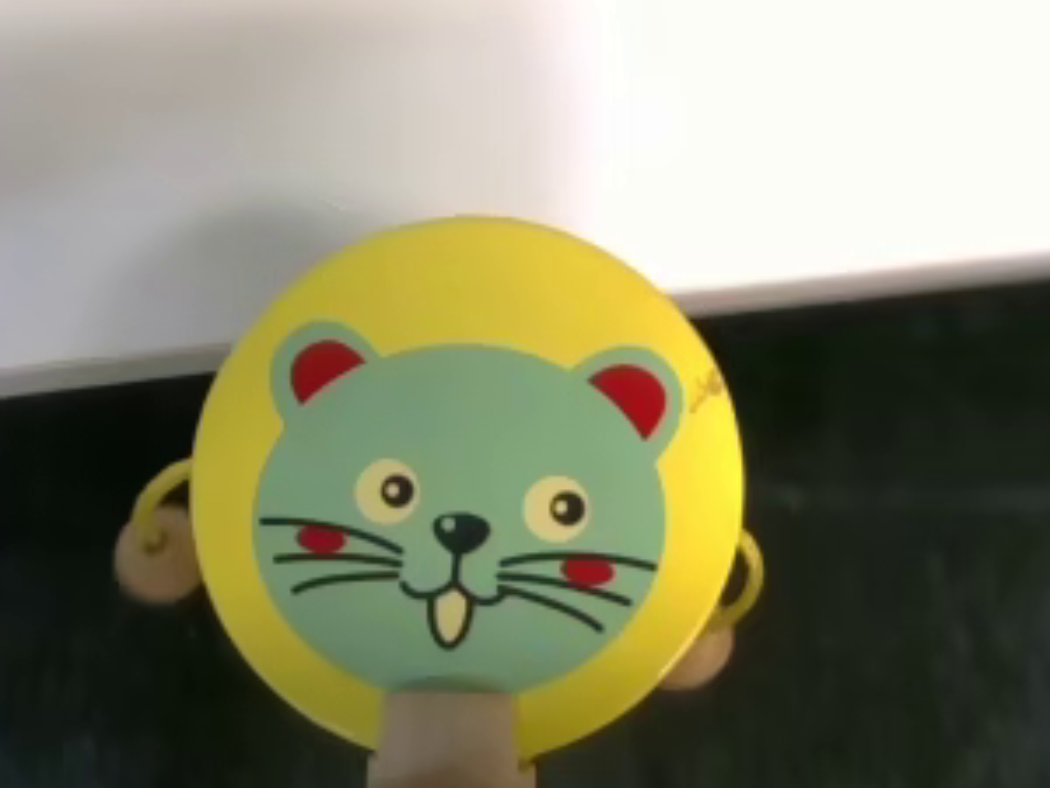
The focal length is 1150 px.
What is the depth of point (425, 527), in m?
0.103
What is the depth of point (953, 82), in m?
0.208
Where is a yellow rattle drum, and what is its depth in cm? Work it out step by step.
Position in the image: (470, 485)
Edges: (271, 688), (664, 294)
Size in the image = √((664 − 271)² + (688 − 294)²) = 556 px
Physical size ≈ 5.1 cm
Distance from the camera = focal length × physical size / size in the image = 1150 × 5.1 / 556 = 10.5 cm
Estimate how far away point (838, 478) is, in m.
0.284
